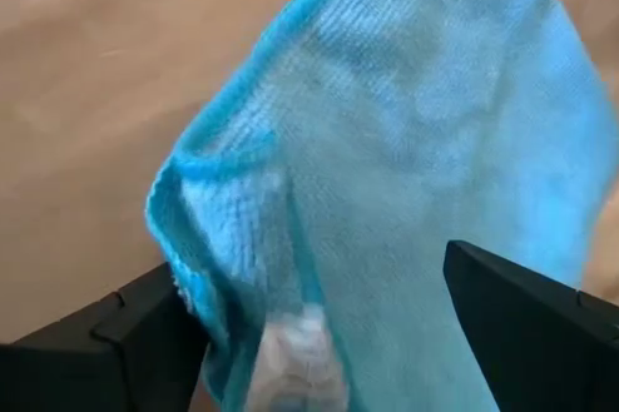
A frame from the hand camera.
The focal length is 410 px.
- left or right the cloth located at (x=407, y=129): right
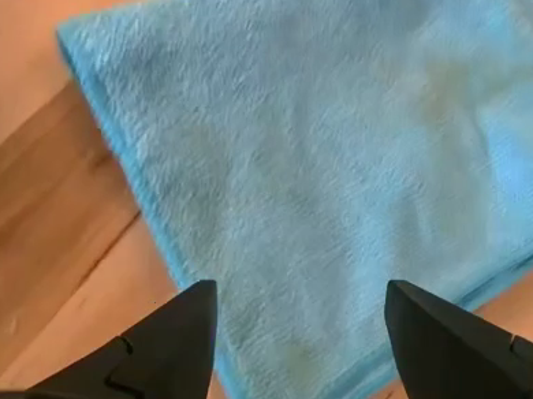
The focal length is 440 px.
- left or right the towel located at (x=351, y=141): right
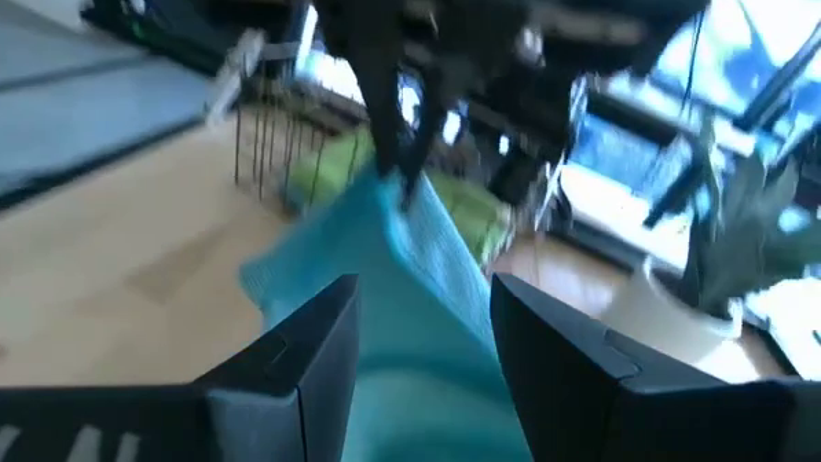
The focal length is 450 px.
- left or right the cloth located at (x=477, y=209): right
